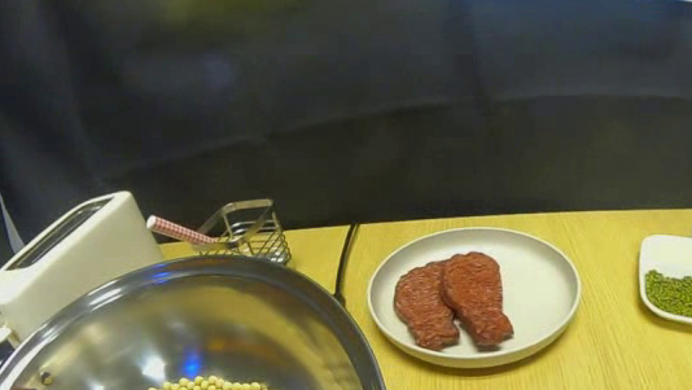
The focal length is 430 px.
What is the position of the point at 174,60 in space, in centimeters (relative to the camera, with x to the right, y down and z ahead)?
(-26.9, -24.5, 57.3)

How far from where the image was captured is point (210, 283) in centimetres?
23.9

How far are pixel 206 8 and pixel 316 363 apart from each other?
1.856ft

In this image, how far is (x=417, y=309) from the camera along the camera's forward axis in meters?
0.365

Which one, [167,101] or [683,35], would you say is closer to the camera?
[683,35]

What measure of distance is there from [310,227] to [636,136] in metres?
0.507

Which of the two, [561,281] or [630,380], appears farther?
[561,281]

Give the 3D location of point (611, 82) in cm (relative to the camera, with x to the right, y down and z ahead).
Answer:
(33.1, -19.1, 45.3)

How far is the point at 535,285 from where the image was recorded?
37.8cm

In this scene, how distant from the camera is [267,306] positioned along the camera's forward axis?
218mm

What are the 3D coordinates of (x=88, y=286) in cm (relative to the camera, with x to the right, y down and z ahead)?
(-25.2, 7.9, 33.6)

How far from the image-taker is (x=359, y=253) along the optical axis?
519 millimetres

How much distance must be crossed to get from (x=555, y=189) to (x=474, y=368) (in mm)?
342

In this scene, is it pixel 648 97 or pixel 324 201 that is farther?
pixel 324 201

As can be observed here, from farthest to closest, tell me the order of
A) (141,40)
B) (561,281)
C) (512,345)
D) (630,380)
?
(141,40) → (561,281) → (512,345) → (630,380)

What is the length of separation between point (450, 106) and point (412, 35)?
12.0 cm

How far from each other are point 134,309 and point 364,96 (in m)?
0.411

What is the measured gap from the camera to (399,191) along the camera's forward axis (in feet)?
1.931

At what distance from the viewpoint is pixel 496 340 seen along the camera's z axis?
0.310 meters

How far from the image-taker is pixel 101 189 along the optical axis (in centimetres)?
69.2

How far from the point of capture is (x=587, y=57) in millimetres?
451

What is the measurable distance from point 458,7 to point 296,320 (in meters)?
0.466

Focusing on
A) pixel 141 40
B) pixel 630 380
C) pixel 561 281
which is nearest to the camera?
pixel 630 380
